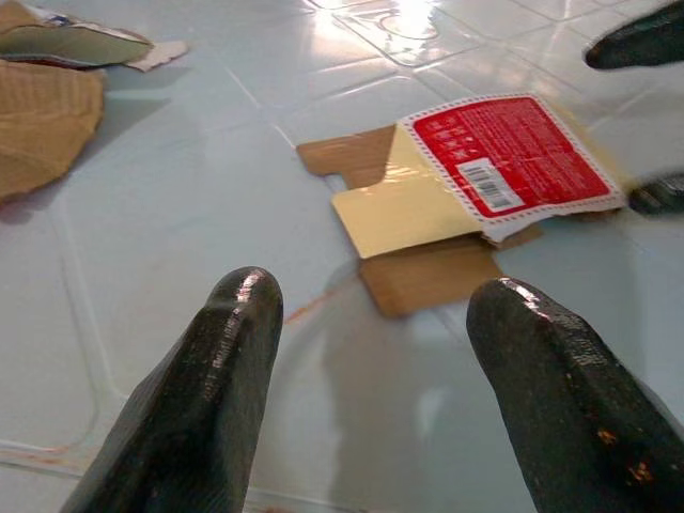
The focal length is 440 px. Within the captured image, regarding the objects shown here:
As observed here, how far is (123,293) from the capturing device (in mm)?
144

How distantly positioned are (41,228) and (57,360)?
5.9 centimetres

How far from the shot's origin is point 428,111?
221 millimetres

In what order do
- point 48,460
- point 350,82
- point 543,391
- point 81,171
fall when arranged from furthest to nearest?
point 350,82, point 81,171, point 48,460, point 543,391

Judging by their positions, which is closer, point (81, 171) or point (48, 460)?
point (48, 460)

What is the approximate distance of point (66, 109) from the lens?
19.2cm

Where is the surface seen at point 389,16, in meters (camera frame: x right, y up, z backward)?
(0.037, 0.189, -0.345)

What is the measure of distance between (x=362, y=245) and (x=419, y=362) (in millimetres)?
48

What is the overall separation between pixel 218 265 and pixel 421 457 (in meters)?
0.092

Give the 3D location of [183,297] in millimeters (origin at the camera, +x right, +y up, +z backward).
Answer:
(-53, -14, -146)

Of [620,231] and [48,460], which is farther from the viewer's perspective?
[620,231]

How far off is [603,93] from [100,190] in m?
0.308

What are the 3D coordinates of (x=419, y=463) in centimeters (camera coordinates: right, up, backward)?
(2.1, -5.6, -11.7)

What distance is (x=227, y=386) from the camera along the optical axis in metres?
0.064

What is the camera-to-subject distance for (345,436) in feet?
0.394

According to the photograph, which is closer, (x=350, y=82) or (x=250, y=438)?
(x=250, y=438)

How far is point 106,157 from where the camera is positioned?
0.191 metres

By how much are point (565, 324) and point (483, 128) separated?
159mm

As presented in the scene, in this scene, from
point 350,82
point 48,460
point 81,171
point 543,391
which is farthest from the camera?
point 350,82

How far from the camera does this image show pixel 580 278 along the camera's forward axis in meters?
0.170

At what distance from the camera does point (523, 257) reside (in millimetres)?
174

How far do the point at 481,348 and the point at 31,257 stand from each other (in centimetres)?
14.9

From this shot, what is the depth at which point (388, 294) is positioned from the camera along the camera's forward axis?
154 mm
